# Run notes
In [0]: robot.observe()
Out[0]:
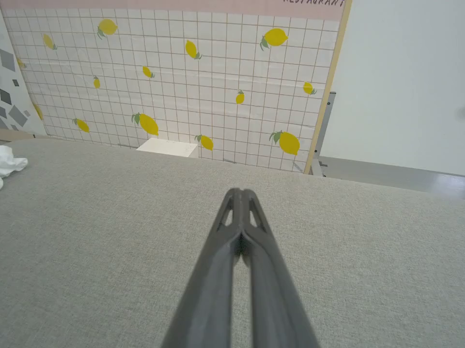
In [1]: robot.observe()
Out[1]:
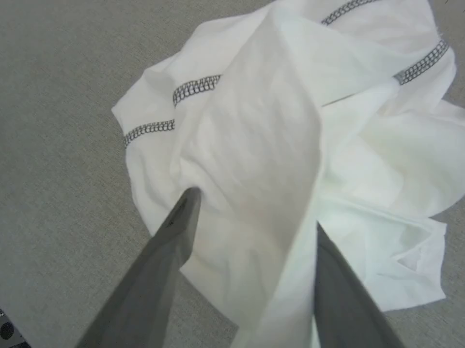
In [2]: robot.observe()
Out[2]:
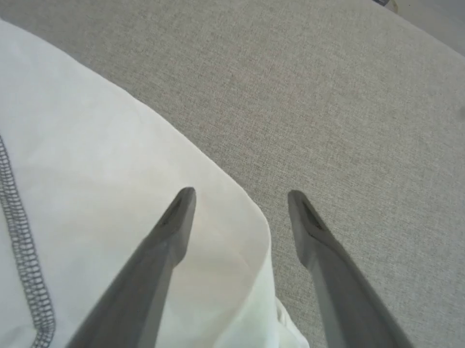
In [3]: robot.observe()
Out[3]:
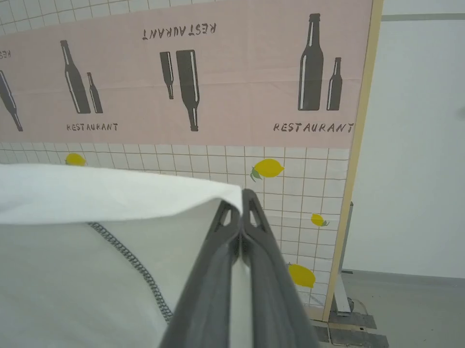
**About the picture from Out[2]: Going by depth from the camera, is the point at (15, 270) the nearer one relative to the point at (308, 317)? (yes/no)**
yes

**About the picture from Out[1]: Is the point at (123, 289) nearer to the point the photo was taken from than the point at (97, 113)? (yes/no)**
yes

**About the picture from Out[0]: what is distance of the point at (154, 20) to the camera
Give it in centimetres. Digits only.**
78.0

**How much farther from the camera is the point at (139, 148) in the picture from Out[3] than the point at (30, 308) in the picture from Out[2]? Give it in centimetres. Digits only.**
51.9

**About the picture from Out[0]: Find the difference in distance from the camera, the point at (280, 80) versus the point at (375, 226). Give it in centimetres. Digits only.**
47.0

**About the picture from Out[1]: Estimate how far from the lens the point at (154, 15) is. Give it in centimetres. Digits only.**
20.9

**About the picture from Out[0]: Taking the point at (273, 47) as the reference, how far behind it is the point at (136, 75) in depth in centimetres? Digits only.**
14.3

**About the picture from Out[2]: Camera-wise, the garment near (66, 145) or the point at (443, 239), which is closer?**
garment near (66, 145)

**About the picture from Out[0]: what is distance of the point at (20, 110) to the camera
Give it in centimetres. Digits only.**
109.6

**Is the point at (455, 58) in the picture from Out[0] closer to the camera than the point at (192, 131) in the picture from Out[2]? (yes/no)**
no

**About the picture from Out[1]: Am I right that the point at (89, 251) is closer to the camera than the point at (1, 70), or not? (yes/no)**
yes

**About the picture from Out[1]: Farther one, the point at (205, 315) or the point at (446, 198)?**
point at (205, 315)

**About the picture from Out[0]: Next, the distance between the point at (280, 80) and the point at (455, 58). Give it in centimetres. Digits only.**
62.3

